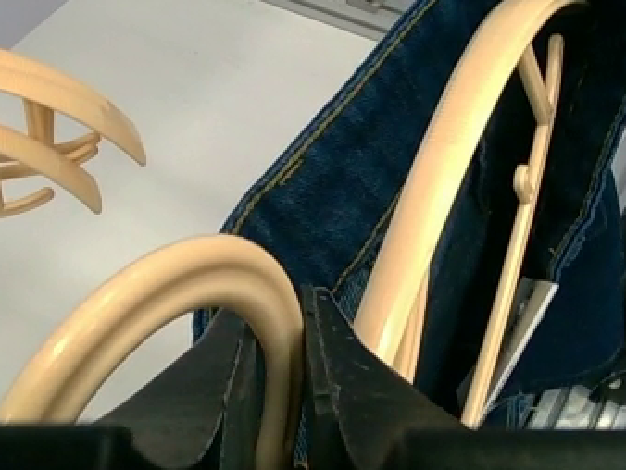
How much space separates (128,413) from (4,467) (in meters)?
0.049

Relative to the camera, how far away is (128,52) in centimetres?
89.3

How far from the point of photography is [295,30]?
35.65 inches

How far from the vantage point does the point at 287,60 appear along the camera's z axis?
88.0cm

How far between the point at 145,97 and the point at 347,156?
2.283 feet

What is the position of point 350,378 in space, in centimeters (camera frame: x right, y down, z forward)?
(0.5, 1.9, 9.5)

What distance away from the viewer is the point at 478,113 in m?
0.161

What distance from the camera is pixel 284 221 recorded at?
200 mm

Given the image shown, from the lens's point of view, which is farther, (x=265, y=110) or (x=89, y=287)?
(x=265, y=110)

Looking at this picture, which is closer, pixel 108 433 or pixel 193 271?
pixel 108 433

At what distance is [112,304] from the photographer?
3.44 inches

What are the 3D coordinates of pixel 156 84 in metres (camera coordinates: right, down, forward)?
(-0.190, -0.183, 0.865)

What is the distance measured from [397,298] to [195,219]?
62.4 cm

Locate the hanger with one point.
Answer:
[443,163]

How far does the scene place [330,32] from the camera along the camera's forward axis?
0.904 metres

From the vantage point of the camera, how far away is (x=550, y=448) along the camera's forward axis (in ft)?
0.114

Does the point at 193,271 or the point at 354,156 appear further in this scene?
the point at 354,156

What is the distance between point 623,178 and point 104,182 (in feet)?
1.859
